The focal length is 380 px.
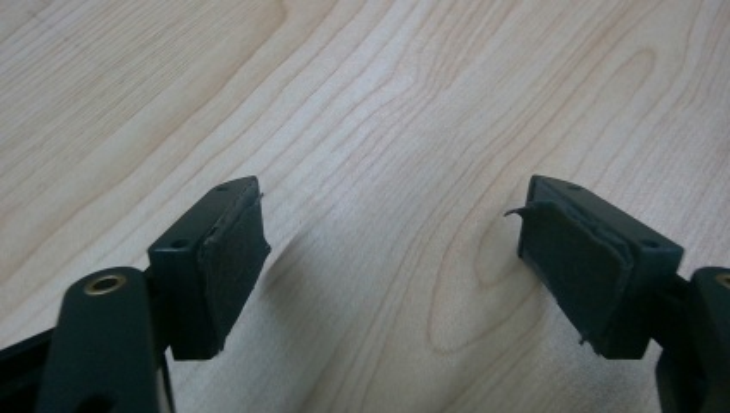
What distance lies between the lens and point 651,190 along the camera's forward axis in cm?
11.5

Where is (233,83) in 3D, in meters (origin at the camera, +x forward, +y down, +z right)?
(0.140, -0.046, -0.049)

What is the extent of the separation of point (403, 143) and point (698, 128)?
3.81 inches

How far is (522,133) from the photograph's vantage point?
124 mm

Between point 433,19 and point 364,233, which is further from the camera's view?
point 433,19

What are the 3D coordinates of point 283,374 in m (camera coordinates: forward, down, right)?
(0.099, 0.045, -0.022)

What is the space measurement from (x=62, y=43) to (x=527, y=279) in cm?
20.2

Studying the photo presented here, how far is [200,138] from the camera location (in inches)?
5.12

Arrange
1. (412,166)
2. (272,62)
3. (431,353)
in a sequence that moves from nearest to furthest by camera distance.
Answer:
(431,353) → (412,166) → (272,62)

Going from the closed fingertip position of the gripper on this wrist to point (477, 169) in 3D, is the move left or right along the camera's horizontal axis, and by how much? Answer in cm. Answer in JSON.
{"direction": "right", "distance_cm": 2.6}

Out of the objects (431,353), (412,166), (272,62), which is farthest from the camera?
(272,62)

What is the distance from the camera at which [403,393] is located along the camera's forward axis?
0.317 feet

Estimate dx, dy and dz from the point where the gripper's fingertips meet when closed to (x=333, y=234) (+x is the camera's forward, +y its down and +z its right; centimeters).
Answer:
(0.2, 0.7, -1.9)

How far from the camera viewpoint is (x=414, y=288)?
106 millimetres

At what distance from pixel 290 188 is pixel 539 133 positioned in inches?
3.32

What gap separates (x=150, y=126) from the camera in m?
0.134

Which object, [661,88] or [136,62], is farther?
[136,62]

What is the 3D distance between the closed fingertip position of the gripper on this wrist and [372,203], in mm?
10

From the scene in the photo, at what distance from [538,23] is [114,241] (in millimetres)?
169

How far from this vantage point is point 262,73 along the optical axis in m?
0.141

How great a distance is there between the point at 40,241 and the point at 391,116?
12.0 cm

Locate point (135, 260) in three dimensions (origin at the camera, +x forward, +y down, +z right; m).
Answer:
(0.112, 0.016, -0.069)

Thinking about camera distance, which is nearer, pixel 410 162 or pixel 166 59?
pixel 410 162

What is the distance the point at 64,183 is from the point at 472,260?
0.136 metres

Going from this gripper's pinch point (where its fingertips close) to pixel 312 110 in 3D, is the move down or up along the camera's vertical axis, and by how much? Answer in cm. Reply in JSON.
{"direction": "up", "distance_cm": 3.6}

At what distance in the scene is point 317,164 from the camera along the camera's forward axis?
0.123 meters

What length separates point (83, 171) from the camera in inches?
5.01
